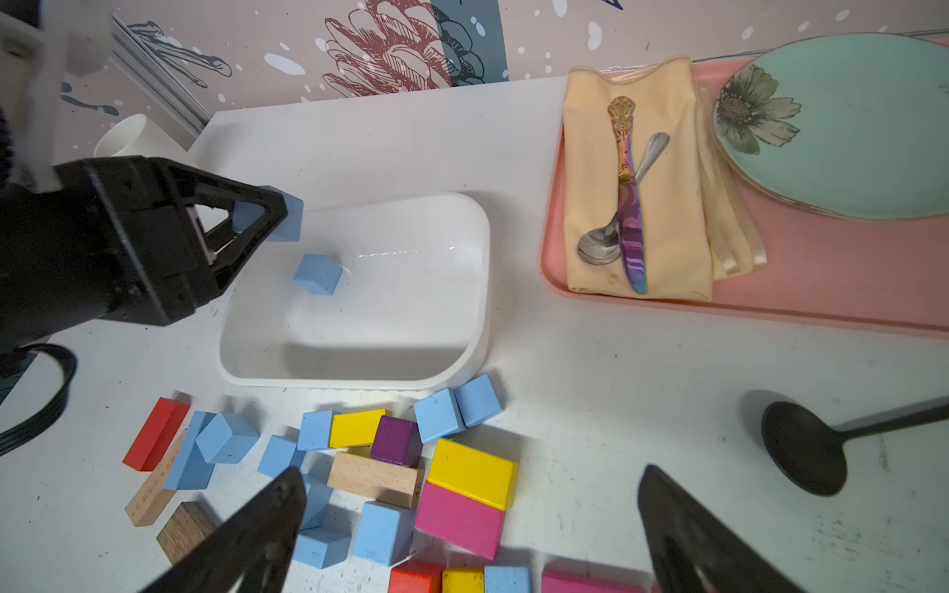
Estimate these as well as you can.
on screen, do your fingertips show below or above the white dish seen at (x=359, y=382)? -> below
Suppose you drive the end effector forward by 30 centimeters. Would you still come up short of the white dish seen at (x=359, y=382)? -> no
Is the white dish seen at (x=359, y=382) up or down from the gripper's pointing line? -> down
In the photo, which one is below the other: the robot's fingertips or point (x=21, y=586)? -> point (x=21, y=586)
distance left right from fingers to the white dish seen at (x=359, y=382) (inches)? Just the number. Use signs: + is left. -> +3.2
